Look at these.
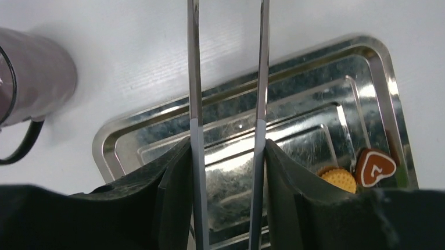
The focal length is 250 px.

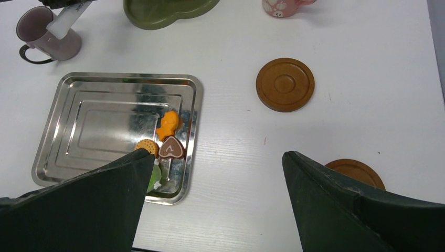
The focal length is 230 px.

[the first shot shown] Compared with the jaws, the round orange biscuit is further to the right in the image.
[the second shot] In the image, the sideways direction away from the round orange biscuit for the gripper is right.
